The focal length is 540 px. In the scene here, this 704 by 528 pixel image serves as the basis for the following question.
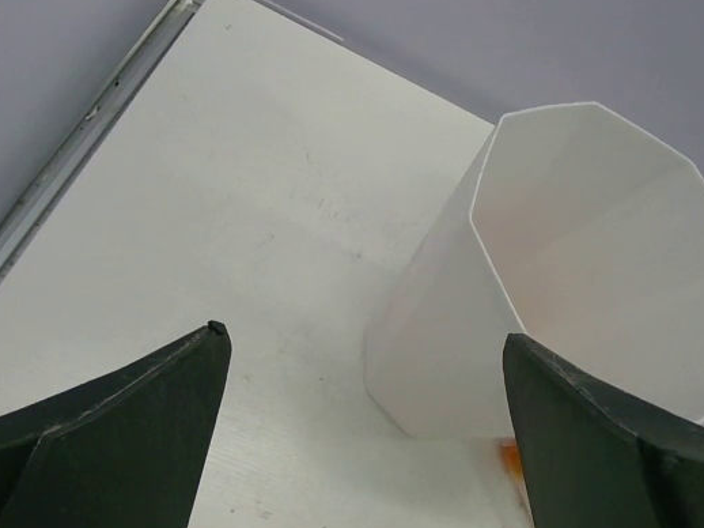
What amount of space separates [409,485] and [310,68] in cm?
50.2

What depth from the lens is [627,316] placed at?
417mm

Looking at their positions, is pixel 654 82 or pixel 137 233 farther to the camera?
pixel 654 82

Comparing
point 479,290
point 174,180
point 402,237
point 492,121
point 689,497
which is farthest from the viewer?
point 492,121

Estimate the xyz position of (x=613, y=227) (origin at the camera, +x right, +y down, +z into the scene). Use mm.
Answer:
(214, -29, 424)

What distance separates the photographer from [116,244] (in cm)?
51.5

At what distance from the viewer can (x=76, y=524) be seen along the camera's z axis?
0.257 ft

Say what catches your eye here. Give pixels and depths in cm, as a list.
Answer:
- bin (439, 343): 35.2 cm

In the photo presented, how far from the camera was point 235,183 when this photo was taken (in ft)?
1.908

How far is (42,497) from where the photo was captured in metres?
0.071

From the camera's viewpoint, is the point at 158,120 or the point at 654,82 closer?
the point at 158,120

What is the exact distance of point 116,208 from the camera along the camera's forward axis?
529 millimetres

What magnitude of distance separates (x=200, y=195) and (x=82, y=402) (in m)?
0.493

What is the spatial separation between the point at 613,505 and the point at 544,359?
0.043 meters

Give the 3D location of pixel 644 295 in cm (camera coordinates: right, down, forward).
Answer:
(23.0, 2.5, 40.5)

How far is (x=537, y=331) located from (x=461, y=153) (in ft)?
0.932

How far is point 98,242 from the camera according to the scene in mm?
511

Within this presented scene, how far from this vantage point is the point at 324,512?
1.537 feet
